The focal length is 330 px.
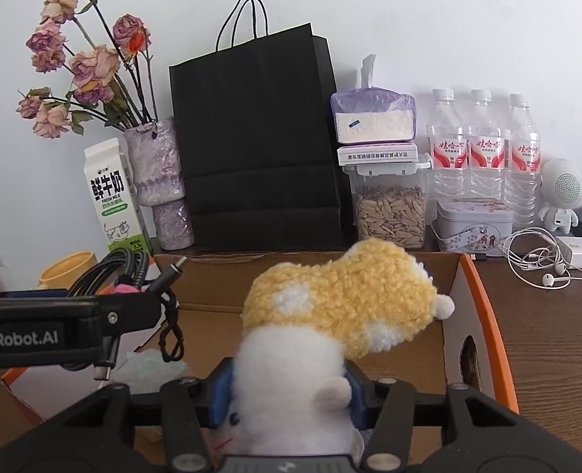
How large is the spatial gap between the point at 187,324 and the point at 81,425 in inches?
11.19

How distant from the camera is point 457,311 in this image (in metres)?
0.23

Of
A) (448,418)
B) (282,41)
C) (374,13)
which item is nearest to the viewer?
(448,418)

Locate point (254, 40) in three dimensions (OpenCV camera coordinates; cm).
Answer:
(-5.1, -28.8, 41.8)

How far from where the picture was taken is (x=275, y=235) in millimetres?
504

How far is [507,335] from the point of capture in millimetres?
243

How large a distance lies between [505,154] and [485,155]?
0.04 m

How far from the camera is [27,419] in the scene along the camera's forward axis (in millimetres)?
158

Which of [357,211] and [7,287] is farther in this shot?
[7,287]

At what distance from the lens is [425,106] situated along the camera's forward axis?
1.519ft

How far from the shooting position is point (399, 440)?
0.190 ft

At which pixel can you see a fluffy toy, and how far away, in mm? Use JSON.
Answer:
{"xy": [291, 393], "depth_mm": 99}

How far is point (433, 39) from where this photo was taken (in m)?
0.42

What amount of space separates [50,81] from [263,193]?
2.486ft

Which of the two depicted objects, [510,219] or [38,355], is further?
[510,219]

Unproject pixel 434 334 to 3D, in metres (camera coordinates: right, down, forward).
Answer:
(0.127, 0.083, 0.262)

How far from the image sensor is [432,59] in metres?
0.43

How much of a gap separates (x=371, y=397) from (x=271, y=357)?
3.9cm
